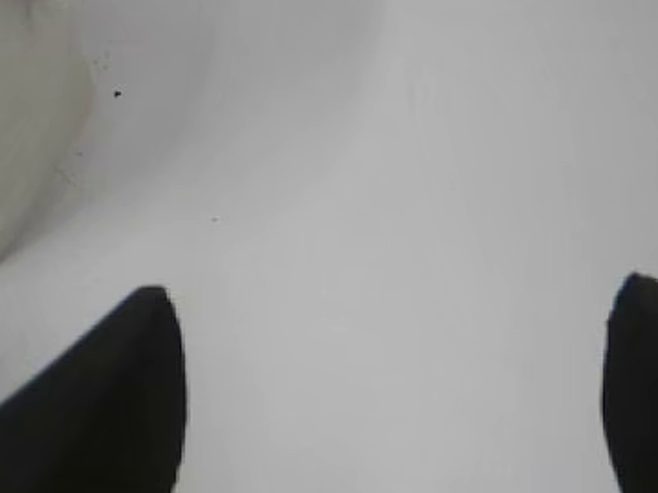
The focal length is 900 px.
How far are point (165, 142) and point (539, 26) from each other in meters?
0.20

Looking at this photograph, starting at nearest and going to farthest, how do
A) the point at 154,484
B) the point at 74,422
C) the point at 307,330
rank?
the point at 74,422 → the point at 154,484 → the point at 307,330

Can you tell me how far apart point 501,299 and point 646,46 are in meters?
0.16

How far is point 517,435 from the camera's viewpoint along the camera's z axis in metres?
0.35

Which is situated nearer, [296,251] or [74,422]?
[74,422]

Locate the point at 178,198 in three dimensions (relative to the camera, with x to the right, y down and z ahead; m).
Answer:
(-0.068, -0.022, 0.418)

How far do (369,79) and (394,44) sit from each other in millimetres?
26

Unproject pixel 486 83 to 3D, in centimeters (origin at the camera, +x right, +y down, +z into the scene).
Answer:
(7.8, -8.1, 43.6)

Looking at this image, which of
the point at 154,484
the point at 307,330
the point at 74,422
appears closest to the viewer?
the point at 74,422

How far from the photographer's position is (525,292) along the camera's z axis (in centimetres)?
38.1

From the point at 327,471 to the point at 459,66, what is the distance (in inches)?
8.16

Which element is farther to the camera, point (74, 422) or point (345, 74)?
point (345, 74)

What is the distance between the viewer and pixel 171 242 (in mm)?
407

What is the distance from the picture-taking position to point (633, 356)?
0.352 feet

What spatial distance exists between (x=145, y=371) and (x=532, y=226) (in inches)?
12.27

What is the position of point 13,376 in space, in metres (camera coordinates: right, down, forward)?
(-0.126, 0.051, 0.383)

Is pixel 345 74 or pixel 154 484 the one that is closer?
pixel 154 484

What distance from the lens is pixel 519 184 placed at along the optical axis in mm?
407

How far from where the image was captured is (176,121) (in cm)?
43.9

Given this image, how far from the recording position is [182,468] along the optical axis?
35.9 cm

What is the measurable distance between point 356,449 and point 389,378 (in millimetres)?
31

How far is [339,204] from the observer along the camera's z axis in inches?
16.11

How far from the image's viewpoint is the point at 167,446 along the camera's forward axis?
116 mm
